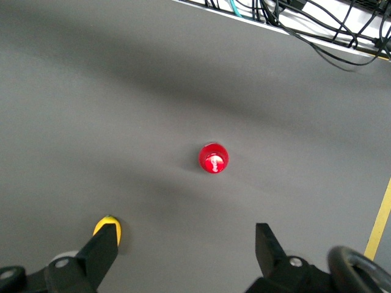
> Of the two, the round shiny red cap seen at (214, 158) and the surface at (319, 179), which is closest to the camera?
The round shiny red cap seen at (214, 158).
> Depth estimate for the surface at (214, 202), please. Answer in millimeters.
Its depth is about 508 mm.
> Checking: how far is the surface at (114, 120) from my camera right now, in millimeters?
It's 507 mm away.
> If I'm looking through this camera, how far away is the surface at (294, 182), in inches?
I'd say 19.7 in.
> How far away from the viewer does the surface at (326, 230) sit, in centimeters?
Looks like 50.3 cm.
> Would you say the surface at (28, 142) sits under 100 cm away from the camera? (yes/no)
yes
